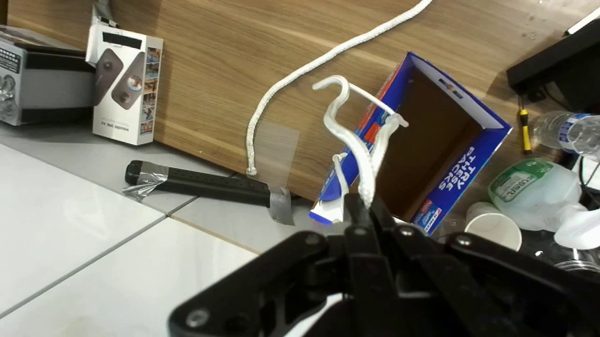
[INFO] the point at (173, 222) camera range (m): 0.56
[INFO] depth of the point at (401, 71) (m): 0.46
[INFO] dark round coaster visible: No.
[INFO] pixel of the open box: (461, 173)
